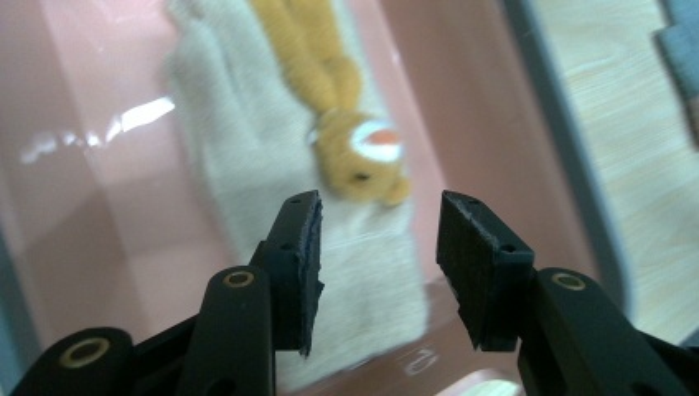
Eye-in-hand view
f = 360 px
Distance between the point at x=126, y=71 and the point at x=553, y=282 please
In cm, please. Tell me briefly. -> The distance from the point at x=126, y=71 to the point at x=553, y=282 is 19.9 centimeters.
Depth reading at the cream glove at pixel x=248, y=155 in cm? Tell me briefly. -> Measured from the camera, the cream glove at pixel x=248, y=155 is 14.3 centimeters away.
